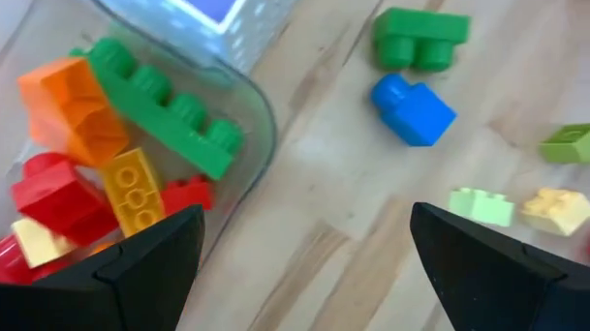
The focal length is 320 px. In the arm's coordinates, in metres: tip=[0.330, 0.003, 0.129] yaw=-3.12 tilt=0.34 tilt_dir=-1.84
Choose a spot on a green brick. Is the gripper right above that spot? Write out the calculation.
Green brick: pixel (565, 148)
Spot straight below the gripper: (278, 179)
Gap right in the picture ~ 0.232 m
Gap up in the picture ~ 0.023 m
Picture right, in the arm's axes = (cos(yaw), sin(yaw)) = (cos(-3.12), sin(-3.12)) = (-1.000, -0.022)
Picture up, in the arm's axes = (-sin(yaw), cos(yaw)) = (0.022, -1.000)
Move = gap right * picture right + gap up * picture up = 0.232 * (-1.000, -0.022) + 0.023 * (0.022, -1.000) = (-0.231, -0.028) m
New position = tip + move = (0.330, 0.003) + (-0.231, -0.028) = (0.099, -0.025) m
Length of the move = sqrt((-0.231)**2 + (-0.028)**2) = 0.233 m
Lined up (within 0.02 m)? 0.233 >= 0.02, so no
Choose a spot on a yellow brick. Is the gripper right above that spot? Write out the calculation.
Yellow brick: pixel (556, 212)
Spot straight below the gripper: (278, 179)
Gap right in the picture ~ 0.216 m
Gap up in the picture ~ -0.027 m
Picture right, in the arm's axes = (cos(yaw), sin(yaw)) = (cos(-3.12), sin(-3.12)) = (-1.000, -0.022)
Picture up, in the arm's axes = (-sin(yaw), cos(yaw)) = (0.022, -1.000)
Move = gap right * picture right + gap up * picture up = 0.216 * (-1.000, -0.022) + (-0.027) * (0.022, -1.000) = (-0.217, 0.022) m
New position = tip + move = (0.330, 0.003) + (-0.217, 0.022) = (0.113, 0.025) m
Length of the move = sqrt((-0.217)**2 + 0.022**2) = 0.218 m
Lined up (within 0.02 m)? 0.218 >= 0.02, so no
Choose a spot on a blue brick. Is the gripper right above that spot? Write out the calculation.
Blue brick: pixel (419, 117)
Spot straight below the gripper: (278, 179)
Gap right in the picture ~ 0.101 m
Gap up in the picture ~ 0.047 m
Picture right, in the arm's axes = (cos(yaw), sin(yaw)) = (cos(-3.12), sin(-3.12)) = (-1.000, -0.022)
Picture up, in the arm's axes = (-sin(yaw), cos(yaw)) = (0.022, -1.000)
Move = gap right * picture right + gap up * picture up = 0.101 * (-1.000, -0.022) + 0.047 * (0.022, -1.000) = (-0.100, -0.049) m
New position = tip + move = (0.330, 0.003) + (-0.100, -0.049) = (0.230, -0.046) m
Length of the move = sqrt((-0.100)**2 + (-0.049)**2) = 0.111 m
Lined up (within 0.02 m)? 0.111 >= 0.02, so no
